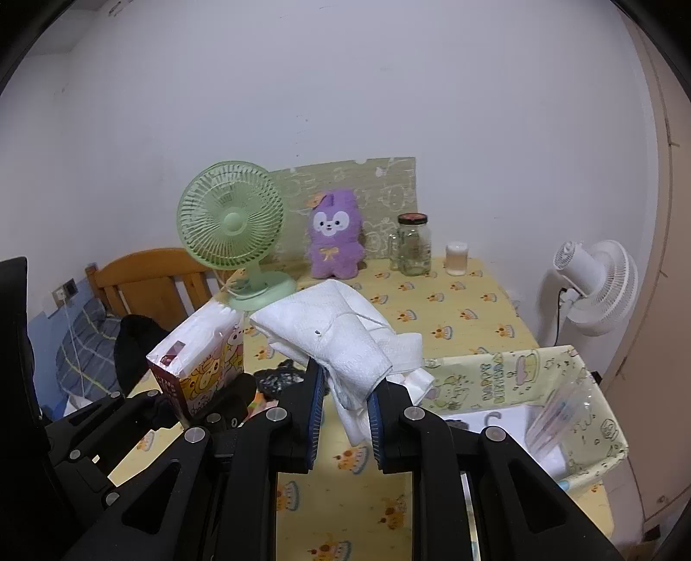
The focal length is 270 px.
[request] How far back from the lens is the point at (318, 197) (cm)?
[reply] 64.4 cm
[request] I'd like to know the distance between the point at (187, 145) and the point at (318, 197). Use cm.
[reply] 45.8 cm
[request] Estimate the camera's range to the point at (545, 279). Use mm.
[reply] 681 mm
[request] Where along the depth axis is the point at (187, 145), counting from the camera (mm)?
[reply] 609 mm
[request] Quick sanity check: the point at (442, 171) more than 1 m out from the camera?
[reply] No
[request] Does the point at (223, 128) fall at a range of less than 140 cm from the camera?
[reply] Yes
